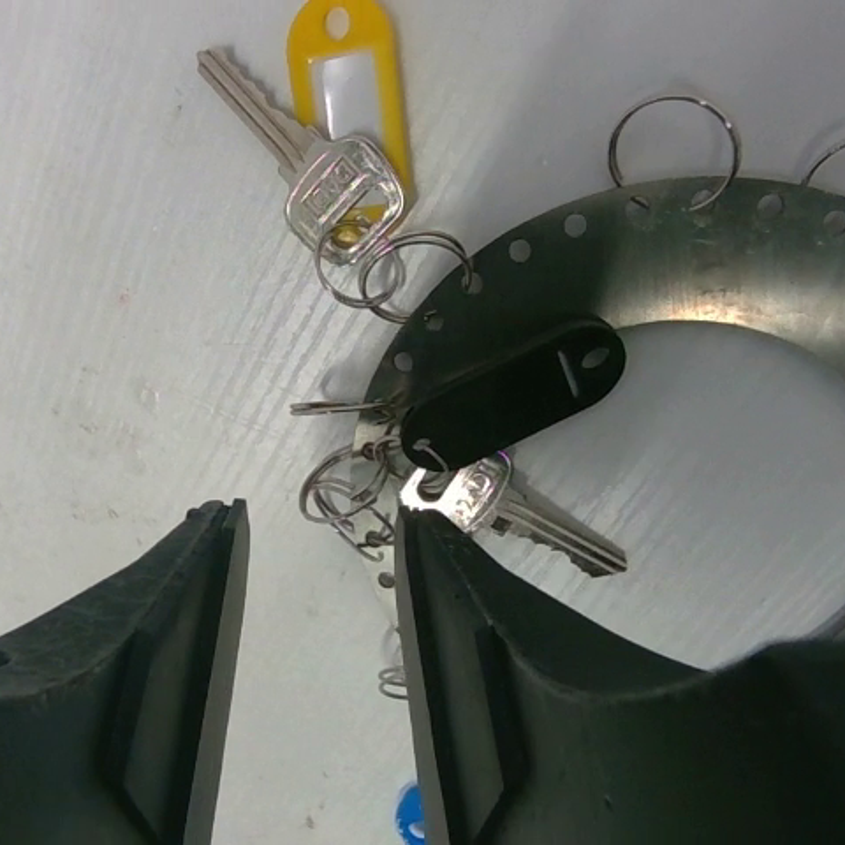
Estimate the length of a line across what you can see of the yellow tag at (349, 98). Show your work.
True size ≈ 2.2 cm
Edges: (295, 105), (400, 92)
Apparent size = √((400 - 295)² + (105 - 92)²) = 106 px
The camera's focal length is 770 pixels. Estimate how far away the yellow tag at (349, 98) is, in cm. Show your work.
Depth = focal length × true size / apparent size = 770 × 2.2 / 106 = 16.0 cm
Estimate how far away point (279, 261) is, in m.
0.170
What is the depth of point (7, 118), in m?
0.176
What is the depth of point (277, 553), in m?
0.196
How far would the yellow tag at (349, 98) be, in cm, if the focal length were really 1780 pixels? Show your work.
Depth = focal length × true size / apparent size = 1780 × 2.2 / 106 = 36.9 cm
